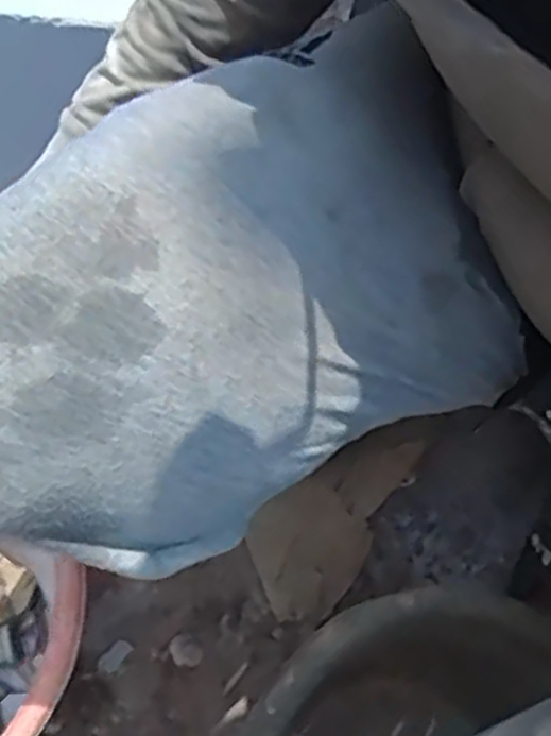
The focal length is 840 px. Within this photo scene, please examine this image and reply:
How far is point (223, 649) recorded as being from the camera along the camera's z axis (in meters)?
0.687

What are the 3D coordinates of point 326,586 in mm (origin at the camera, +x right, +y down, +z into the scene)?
(43, 182, 689)

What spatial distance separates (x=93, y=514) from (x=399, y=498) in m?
0.460

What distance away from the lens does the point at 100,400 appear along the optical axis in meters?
0.292

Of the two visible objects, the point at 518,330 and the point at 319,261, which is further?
the point at 518,330

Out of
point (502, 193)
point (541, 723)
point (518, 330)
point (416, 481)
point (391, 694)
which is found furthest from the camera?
point (416, 481)

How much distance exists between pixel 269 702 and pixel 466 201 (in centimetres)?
29.6

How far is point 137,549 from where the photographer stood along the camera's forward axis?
340mm

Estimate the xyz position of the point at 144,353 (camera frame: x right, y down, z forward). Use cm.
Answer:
(-4.6, -0.5, 30.0)

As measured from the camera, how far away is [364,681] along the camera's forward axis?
662 millimetres

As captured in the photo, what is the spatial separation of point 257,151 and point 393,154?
0.072 metres

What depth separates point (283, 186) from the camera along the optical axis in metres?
0.348

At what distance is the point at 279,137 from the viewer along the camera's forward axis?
35.8 cm

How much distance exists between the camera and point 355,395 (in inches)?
14.72

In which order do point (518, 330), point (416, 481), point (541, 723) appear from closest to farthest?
point (541, 723) → point (518, 330) → point (416, 481)

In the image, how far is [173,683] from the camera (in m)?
0.677

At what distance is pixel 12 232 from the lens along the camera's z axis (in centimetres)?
30.7

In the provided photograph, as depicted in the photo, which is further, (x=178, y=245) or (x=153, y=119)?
(x=153, y=119)

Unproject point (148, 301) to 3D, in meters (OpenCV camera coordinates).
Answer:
(-0.046, -0.024, 0.305)

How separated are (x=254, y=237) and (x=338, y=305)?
4.7 centimetres

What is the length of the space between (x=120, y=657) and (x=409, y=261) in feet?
1.501

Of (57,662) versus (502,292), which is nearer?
(502,292)

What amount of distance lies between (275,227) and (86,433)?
0.372 feet
